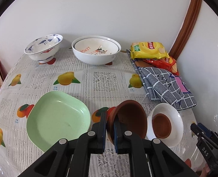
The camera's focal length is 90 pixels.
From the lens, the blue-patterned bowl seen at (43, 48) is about 337 millimeters away.
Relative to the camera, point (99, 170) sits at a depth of 142 millimeters.
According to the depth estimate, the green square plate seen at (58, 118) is 189 millimeters from the camera.
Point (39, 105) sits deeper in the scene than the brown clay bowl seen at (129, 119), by 42 millimeters.
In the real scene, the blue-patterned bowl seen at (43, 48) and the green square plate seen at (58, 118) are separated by 364 millimeters, point to point.
